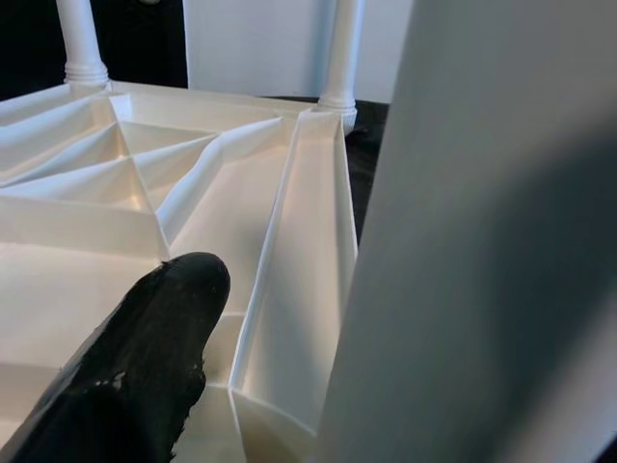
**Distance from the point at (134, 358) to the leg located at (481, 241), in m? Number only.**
0.05

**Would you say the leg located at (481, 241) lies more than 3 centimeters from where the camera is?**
Yes

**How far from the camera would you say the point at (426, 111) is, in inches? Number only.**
2

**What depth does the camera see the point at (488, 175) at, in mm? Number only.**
49

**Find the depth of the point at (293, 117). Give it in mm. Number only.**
457

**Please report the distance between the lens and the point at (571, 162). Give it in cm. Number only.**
9

